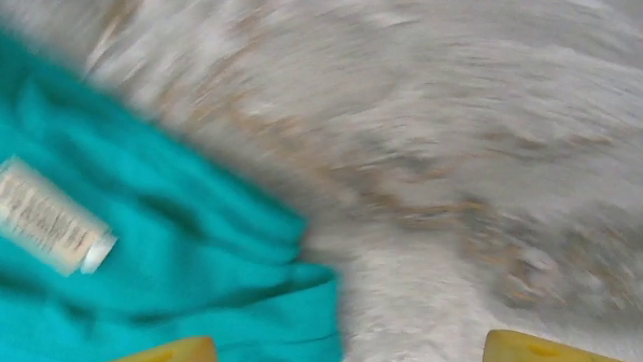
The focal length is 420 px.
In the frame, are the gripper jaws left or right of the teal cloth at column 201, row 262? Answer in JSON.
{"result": "right"}
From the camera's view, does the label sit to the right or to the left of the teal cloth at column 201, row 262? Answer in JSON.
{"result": "left"}
